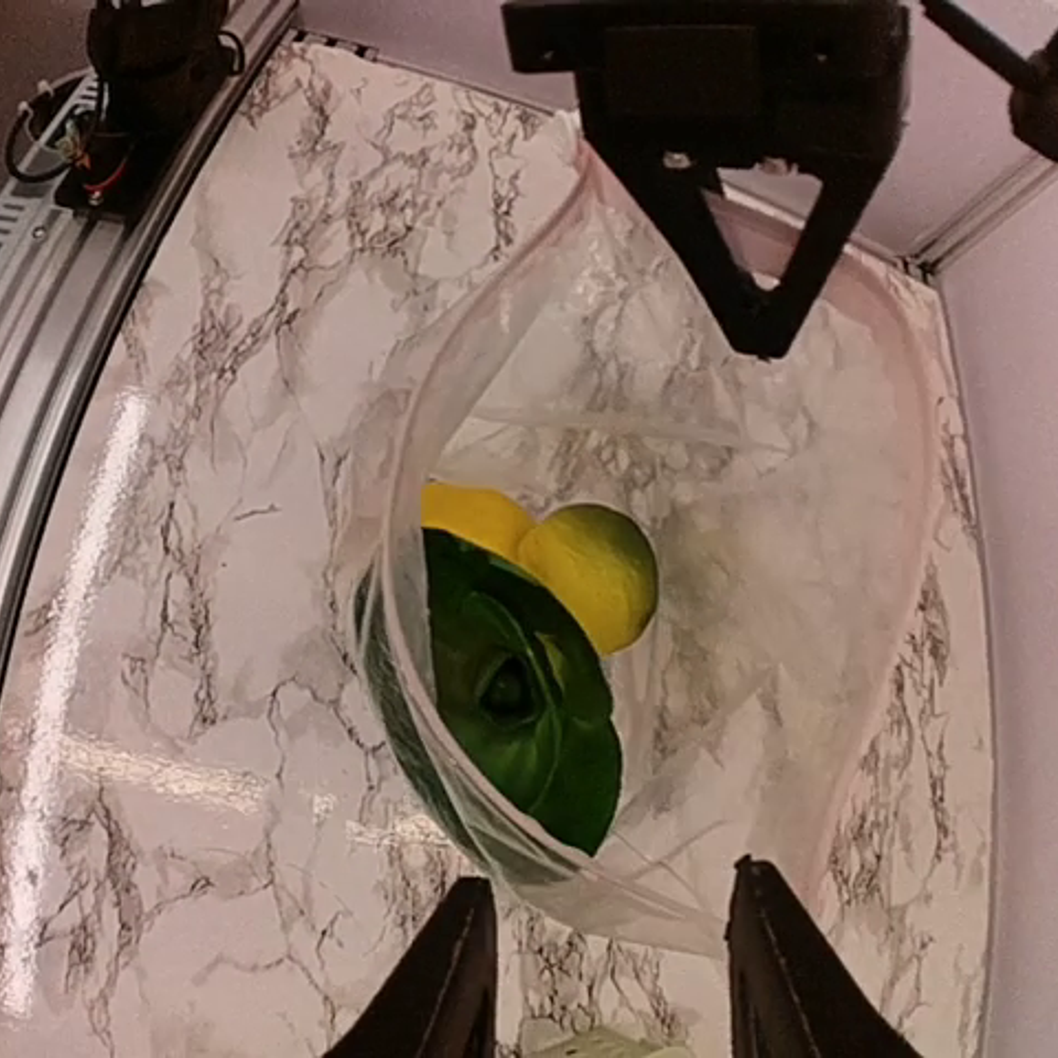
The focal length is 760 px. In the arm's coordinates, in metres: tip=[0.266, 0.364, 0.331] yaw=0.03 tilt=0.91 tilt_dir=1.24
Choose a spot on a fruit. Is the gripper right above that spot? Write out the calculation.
Fruit: at (587, 552)
Going straight down, the gripper lands at: (350, 832)
Error right in the image ≈ 0.088 m
Error up in the image ≈ 0.131 m
Image right, in the arm's axes = (cos(yaw), sin(yaw)) = (cos(0.03), sin(0.03)) = (1.000, 0.030)
Image up, in the arm's axes = (-sin(yaw), cos(yaw)) = (-0.030, 1.000)
Move = error right · image right + error up · image up = 0.088 · (1.000, 0.030) + 0.131 · (-0.030, 1.000) = (0.084, 0.134) m
Goal = tip + move = (0.266, 0.364) + (0.084, 0.134) = (0.350, 0.498) m
Length of the move = √(0.084² + 0.134²) = 0.158 m
Lined up (within 0.02 m)? 0.158 ≥ 0.02, so no
